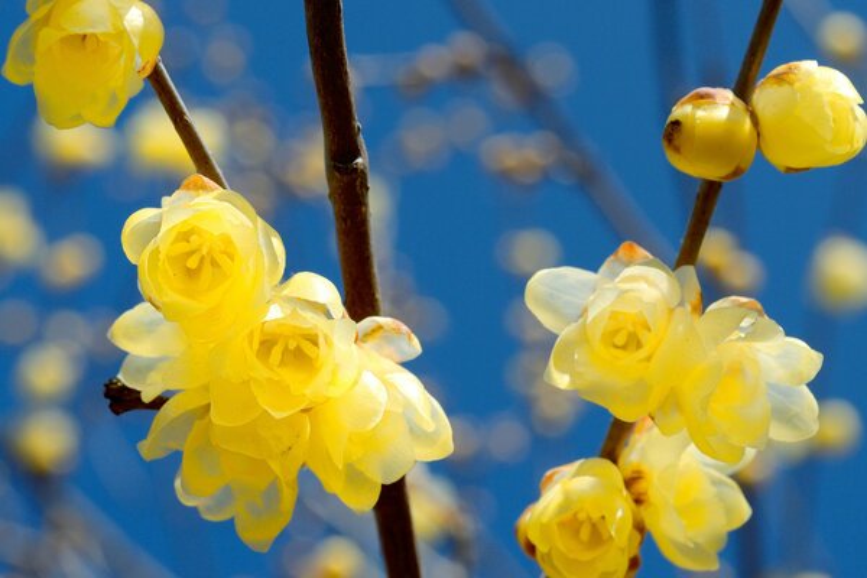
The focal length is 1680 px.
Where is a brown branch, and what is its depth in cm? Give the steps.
Location: (184, 124)
Edge pixels: (153, 67), (224, 188)
Apparent size = √((224 - 153)² + (188 - 67)²) = 140 px
True size ≈ 1.5 cm
Depth = focal length · true size / apparent size = 1680 · 1.5 / 140 = 18.0 cm
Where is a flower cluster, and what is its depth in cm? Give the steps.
Location: (263, 369)
Edge pixels: (133, 216), (376, 499)
Apparent size = √((376 - 133)² + (499 - 216)²) = 373 px
True size ≈ 3.8 cm
Depth = focal length · true size / apparent size = 1680 · 3.8 / 373 = 17.1 cm
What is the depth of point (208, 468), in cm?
17.5
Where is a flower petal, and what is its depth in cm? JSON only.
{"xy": [559, 295], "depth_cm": 18.2}
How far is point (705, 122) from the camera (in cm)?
17.5
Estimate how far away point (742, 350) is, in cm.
17.9
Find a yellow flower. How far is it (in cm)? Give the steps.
Location: (377, 421)
Edge pixels: (348, 506), (408, 328)
Apparent size = √((408 - 348)² + (506 - 328)²) = 188 px
True size ≈ 1.9 cm
Depth = focal length · true size / apparent size = 1680 · 1.9 / 188 = 17.0 cm
